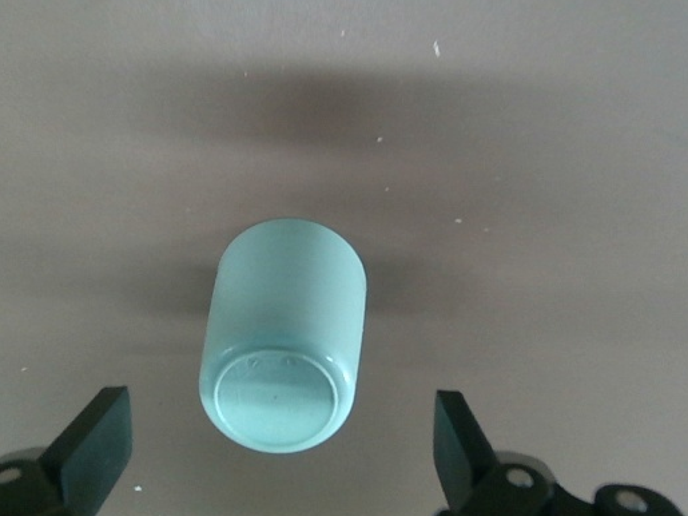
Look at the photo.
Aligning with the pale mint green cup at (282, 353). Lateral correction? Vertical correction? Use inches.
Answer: Left 0.1 inches / up 0.4 inches
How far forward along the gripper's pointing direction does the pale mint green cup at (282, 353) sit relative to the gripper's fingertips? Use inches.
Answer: 0.5 inches
